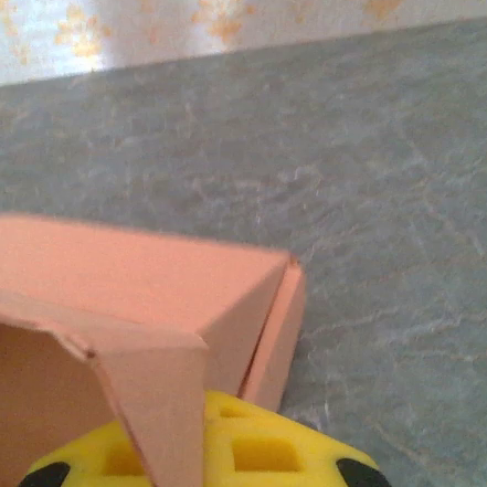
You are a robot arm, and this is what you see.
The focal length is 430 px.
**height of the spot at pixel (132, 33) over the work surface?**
~0.030 m

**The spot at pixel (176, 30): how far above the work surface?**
~0.026 m

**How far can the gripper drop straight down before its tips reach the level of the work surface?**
~0.077 m

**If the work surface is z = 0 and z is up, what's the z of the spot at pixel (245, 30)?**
~0.017 m

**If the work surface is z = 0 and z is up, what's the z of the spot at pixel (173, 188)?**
~0.000 m

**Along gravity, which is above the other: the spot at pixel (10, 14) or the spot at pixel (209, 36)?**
the spot at pixel (10, 14)

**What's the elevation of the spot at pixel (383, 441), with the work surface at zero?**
~0.000 m

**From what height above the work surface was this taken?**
~0.166 m

